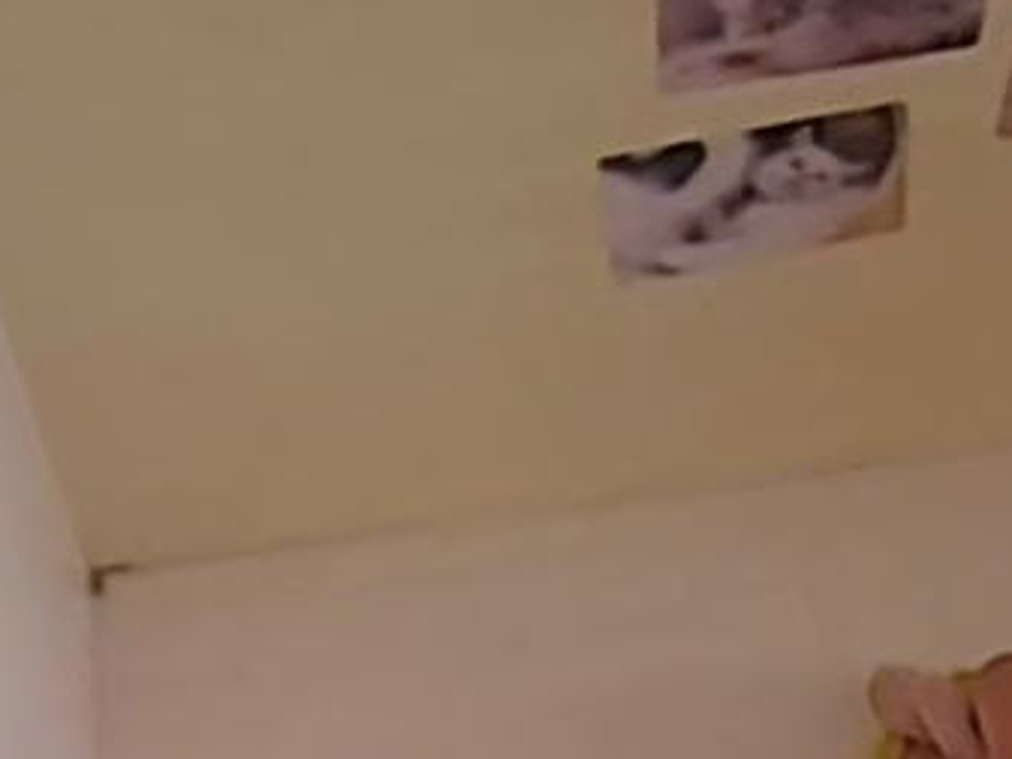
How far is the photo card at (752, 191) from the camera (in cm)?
57.5
